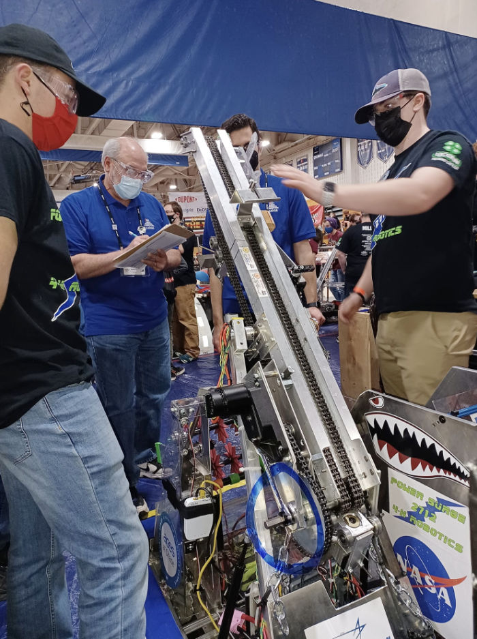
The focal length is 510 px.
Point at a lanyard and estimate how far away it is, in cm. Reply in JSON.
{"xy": [112, 219], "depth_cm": 190.4}
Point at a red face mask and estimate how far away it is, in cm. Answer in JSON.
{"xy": [53, 127], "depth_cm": 115.4}
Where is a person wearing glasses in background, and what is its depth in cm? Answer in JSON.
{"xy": [123, 303], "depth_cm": 192.2}
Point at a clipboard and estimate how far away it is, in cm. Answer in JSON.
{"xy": [152, 245], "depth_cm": 169.6}
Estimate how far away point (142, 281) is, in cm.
194.7
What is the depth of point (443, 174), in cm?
135.0
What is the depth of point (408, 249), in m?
1.569
